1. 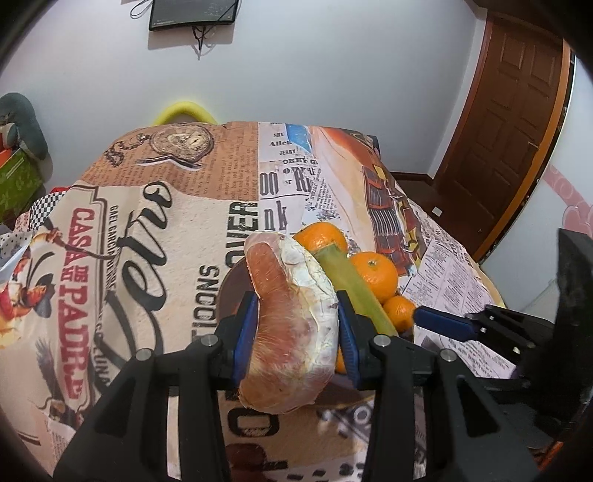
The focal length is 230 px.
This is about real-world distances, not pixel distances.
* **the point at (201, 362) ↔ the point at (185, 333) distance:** 13.6 cm
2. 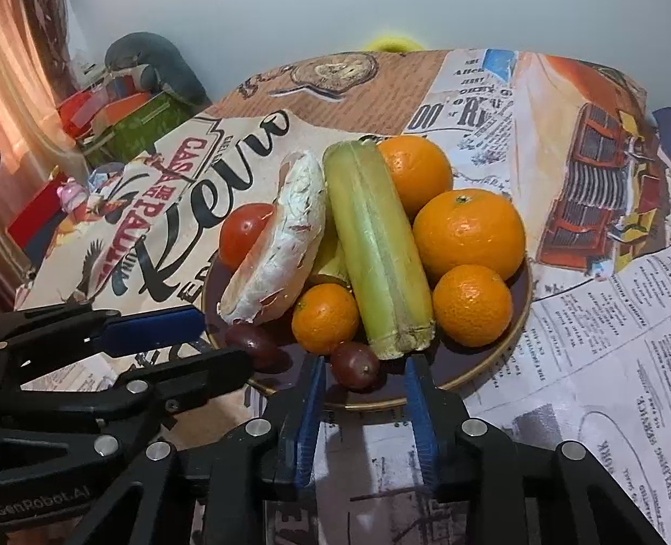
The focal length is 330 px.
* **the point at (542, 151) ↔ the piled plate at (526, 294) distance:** 16.5 cm
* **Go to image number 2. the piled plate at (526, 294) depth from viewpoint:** 15.1 cm
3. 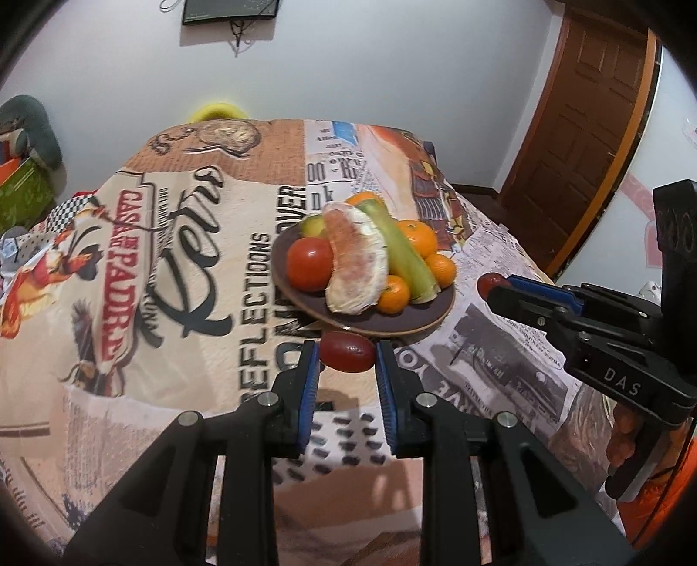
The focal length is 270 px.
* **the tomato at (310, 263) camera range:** 21.9 cm
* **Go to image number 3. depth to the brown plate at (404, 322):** 22.7 cm
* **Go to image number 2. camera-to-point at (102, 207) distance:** 32.6 cm
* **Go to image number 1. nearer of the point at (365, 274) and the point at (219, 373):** The point at (219, 373)
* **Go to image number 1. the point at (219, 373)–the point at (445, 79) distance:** 210.7 cm
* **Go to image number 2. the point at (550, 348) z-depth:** 13.7 cm
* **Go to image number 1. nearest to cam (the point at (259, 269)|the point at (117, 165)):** The point at (259, 269)
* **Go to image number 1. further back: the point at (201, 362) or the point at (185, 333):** The point at (185, 333)
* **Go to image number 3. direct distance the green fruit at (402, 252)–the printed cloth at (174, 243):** 22.8 cm
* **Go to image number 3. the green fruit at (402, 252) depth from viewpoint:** 23.9 cm
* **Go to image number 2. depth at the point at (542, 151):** 23.4 cm
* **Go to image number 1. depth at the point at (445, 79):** 118.5 cm
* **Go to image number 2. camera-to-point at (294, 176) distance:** 15.9 cm
